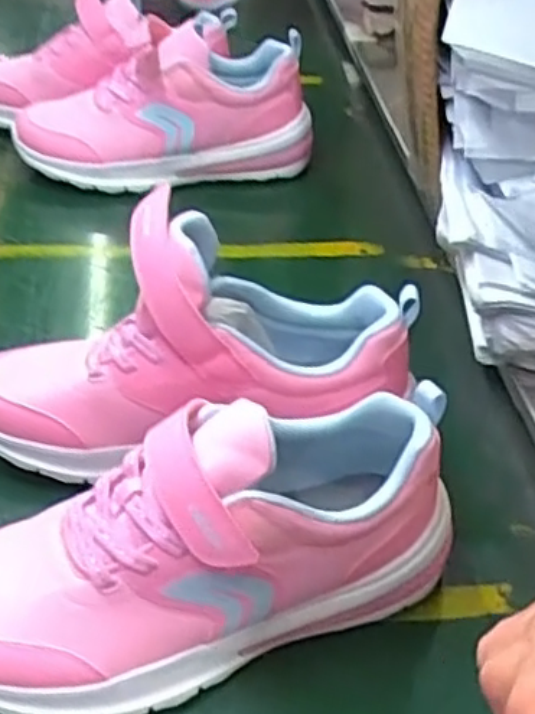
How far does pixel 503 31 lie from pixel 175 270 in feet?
0.842

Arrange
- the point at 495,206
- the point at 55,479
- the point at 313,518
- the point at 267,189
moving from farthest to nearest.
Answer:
the point at 267,189
the point at 495,206
the point at 55,479
the point at 313,518

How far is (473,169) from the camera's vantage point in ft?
1.899

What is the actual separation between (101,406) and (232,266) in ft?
0.809

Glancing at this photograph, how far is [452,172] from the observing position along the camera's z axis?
0.586m

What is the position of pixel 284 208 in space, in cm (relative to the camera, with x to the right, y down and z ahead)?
(1.6, -13.9, 79.5)

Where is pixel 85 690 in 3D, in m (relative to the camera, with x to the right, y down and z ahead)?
(-0.083, 0.153, 0.387)

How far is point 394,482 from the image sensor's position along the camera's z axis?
40.4cm

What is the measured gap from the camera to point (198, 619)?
397 mm

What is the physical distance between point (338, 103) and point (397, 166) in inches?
5.52

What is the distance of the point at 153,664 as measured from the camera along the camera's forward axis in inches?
15.56

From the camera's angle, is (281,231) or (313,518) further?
(281,231)

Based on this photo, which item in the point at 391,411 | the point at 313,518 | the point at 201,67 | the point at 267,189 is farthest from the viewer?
the point at 267,189

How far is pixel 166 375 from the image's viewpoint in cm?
46.6

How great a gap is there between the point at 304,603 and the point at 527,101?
339 millimetres

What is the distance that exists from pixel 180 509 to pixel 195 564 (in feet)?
0.090

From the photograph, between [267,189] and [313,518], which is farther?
[267,189]

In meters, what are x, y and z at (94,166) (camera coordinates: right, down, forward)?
(-0.149, -0.164, 0.737)

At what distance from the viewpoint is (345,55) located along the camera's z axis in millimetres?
962

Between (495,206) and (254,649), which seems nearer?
(254,649)

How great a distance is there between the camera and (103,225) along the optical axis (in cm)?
74.9

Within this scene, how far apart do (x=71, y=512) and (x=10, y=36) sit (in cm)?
105.0

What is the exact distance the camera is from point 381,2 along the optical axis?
921 mm
